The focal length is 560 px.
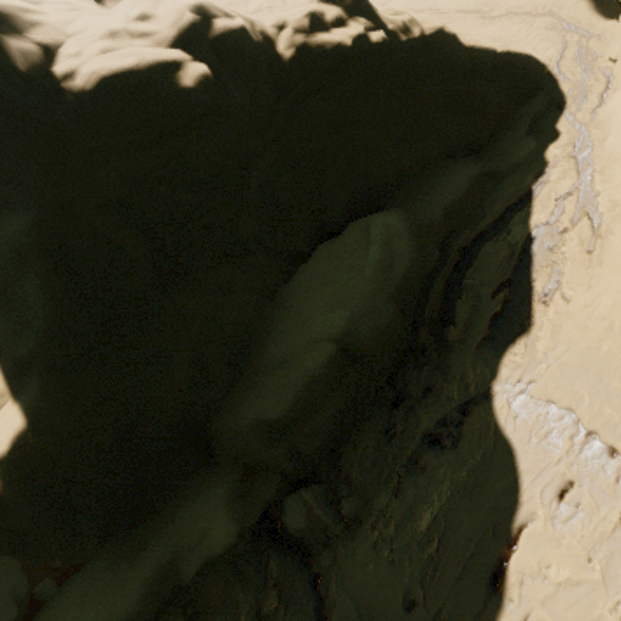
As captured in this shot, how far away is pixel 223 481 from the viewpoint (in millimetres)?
13763

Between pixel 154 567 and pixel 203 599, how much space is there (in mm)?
1238

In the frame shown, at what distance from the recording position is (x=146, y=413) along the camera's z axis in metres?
13.0

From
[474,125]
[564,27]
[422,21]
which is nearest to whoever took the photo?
[422,21]

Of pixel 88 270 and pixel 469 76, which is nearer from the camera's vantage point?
pixel 88 270

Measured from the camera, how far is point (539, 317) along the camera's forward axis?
39.7 ft

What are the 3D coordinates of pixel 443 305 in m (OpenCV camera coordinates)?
(3.41, -0.19, 13.99)

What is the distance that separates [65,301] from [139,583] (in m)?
6.09

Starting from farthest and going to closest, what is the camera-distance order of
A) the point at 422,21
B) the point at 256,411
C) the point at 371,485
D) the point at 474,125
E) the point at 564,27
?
the point at 564,27, the point at 474,125, the point at 422,21, the point at 256,411, the point at 371,485

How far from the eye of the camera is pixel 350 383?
1305 centimetres

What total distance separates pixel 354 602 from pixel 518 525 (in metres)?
3.39

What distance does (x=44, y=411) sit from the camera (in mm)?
11849

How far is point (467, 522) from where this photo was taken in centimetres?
1060

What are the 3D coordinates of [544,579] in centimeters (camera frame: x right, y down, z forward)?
(378, 421, 927)

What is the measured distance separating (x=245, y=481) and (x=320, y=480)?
5.70ft

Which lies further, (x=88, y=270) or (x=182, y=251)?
(x=182, y=251)

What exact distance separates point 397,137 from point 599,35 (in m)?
9.00

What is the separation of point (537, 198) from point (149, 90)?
32.8ft

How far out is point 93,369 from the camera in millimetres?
12723

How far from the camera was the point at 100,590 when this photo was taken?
1368 cm

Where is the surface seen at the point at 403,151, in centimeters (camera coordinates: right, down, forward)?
(280, -480, 1605)

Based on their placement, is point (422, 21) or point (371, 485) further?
point (422, 21)

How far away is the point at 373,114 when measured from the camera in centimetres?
1582
